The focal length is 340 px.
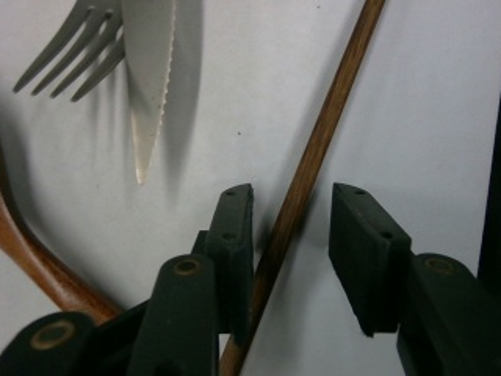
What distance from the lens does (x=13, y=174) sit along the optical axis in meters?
0.12

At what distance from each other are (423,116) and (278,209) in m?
0.06

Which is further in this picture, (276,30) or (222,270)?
(276,30)

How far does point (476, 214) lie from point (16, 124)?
15.6 centimetres

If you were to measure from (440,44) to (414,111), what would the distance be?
0.078 feet

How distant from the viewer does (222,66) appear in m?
0.11

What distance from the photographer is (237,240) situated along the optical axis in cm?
7.0

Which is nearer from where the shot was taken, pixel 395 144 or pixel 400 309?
pixel 400 309

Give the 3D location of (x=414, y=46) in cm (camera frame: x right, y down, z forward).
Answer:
(5.4, -4.7, 10.9)

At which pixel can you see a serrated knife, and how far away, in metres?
[146, 86], 0.098 metres

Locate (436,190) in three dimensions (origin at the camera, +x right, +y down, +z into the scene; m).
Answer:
(0.062, 0.001, 0.110)

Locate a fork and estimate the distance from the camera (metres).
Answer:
(80, 47), 0.113 metres

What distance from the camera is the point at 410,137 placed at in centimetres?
11.0

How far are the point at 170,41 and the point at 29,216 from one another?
2.94 inches

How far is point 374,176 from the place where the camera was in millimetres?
111

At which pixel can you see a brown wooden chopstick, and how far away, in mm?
(332, 118), 110 mm

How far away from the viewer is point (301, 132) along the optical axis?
0.365 ft

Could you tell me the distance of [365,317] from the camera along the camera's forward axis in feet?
0.24

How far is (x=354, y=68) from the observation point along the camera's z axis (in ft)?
0.36

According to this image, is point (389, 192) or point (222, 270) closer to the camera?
point (222, 270)
